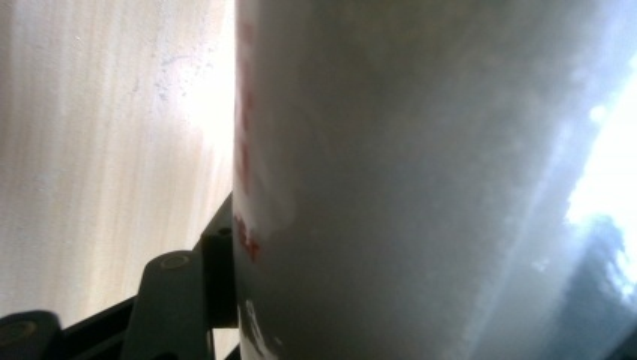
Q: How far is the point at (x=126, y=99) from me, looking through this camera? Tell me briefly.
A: The point at (x=126, y=99) lies at roughly 167 mm from the camera.
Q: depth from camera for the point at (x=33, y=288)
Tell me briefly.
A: The distance from the camera to the point at (x=33, y=288) is 145 mm.
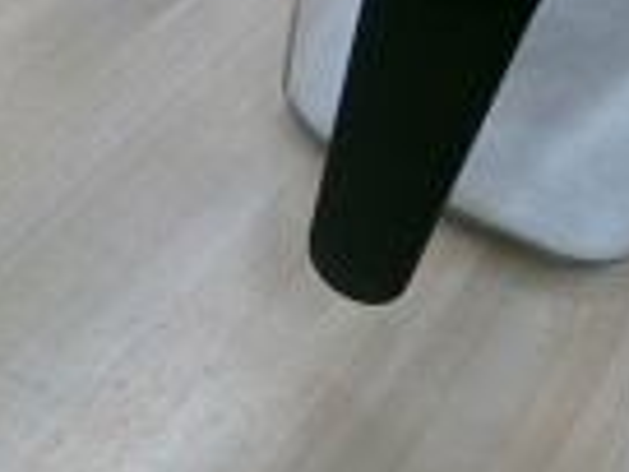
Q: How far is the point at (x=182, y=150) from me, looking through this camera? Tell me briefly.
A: The point at (x=182, y=150) lies at roughly 182 mm from the camera.
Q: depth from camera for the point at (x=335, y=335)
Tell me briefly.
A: The distance from the camera to the point at (x=335, y=335) is 163 mm.
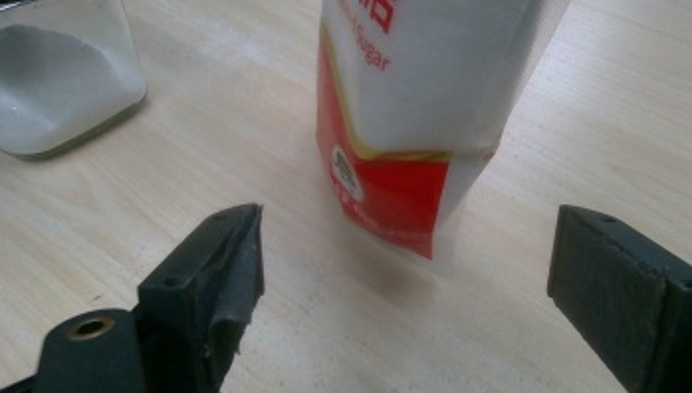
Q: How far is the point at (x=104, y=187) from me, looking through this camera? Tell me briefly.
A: The point at (x=104, y=187) lies at roughly 194 mm from the camera.
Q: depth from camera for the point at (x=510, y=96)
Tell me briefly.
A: The distance from the camera to the point at (x=510, y=96) is 110 mm.
